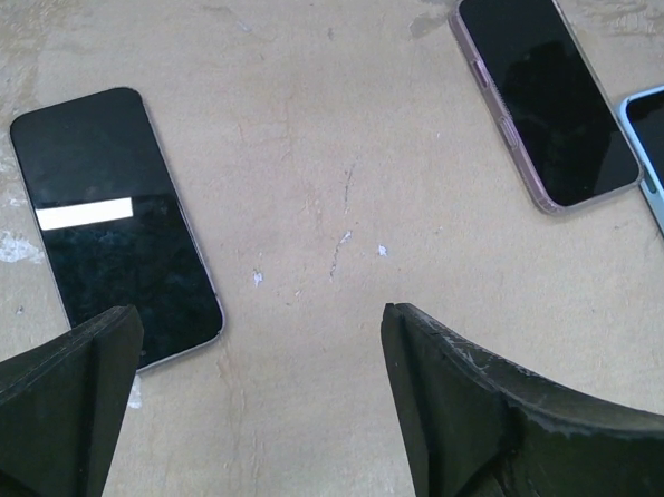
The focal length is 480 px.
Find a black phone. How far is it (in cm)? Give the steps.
Pixel: (125, 260)
Endpoints: (64, 102), (162, 360)
Apparent size = sqrt((162 - 64)^2 + (360 - 102)^2) = 276 px
Actual size: about 14.4 cm
Depth = focal length * actual size / apparent size = 480 * 14.4 / 276 = 25.0 cm
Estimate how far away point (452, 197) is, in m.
0.280
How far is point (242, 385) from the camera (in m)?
0.241
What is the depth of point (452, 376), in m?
0.094
